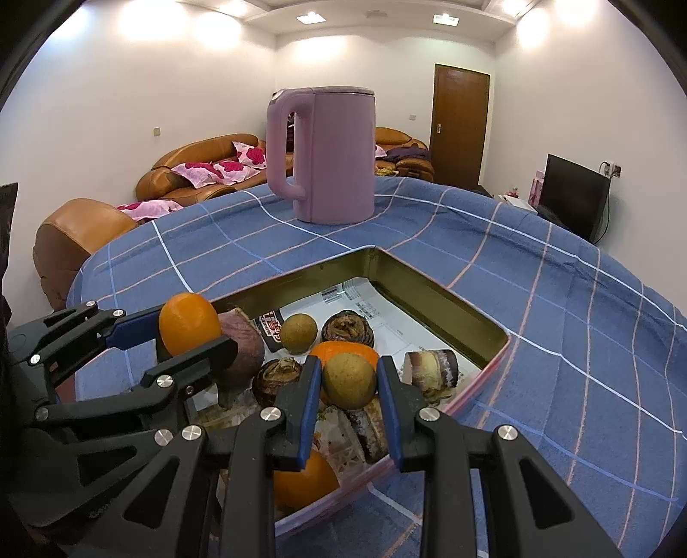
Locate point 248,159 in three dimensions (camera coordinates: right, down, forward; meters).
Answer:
(-1.090, -1.509, 2.514)

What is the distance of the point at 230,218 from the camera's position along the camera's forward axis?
0.384 m

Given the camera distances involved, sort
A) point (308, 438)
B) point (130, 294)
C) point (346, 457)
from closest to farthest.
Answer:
point (308, 438)
point (346, 457)
point (130, 294)

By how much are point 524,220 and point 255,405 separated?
39.6 centimetres

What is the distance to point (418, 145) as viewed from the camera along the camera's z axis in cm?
322.3

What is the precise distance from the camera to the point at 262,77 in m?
2.929

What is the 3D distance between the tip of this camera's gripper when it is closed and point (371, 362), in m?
0.016

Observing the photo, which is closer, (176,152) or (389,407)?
(389,407)

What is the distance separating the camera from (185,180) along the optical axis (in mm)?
1891

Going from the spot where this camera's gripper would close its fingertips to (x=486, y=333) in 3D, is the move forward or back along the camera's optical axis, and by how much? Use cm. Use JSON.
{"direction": "forward", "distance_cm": 3.4}

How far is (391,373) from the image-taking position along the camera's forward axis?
0.103m

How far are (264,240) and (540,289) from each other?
0.366 m

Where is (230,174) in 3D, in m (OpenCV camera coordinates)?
(-1.087, -1.134, 2.116)

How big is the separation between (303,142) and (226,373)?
0.318m

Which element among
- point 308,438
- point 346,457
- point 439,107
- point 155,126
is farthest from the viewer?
point 439,107

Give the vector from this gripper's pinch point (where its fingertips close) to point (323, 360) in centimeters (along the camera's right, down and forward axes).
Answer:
(-1.4, 0.0, 1.4)

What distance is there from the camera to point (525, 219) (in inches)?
12.06

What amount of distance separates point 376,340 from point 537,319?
178 millimetres

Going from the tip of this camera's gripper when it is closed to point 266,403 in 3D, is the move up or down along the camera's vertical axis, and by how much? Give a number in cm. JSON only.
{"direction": "down", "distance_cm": 2.7}

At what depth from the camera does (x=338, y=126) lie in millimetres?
309

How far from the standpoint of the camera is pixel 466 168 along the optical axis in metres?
3.572

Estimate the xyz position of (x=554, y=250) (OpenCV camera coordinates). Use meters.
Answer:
(0.281, -0.061, 0.270)

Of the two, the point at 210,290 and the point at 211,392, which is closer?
the point at 211,392

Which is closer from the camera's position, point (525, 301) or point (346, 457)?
point (346, 457)

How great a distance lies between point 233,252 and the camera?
1.027 feet

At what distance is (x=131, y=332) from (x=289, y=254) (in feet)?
0.708

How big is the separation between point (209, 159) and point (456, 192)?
2811 millimetres
